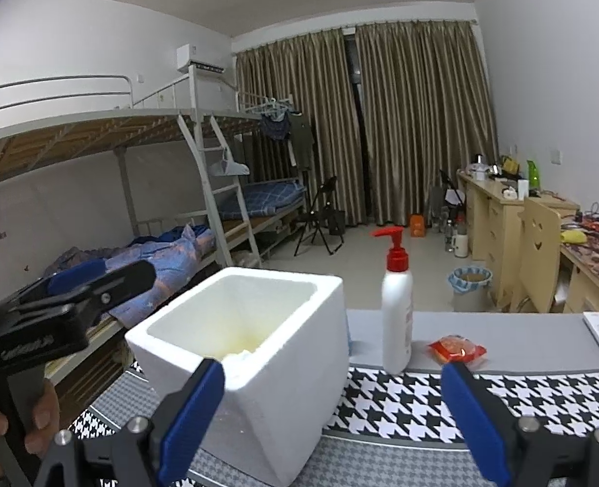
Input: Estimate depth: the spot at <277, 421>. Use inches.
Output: 8.2 inches
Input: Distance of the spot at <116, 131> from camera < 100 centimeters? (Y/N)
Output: N
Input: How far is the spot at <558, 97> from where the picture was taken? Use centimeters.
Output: 127.2 centimeters
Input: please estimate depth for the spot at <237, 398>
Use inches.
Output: 7.1 inches
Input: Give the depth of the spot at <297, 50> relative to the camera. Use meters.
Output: 3.472 meters
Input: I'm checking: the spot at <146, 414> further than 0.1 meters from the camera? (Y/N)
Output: Y
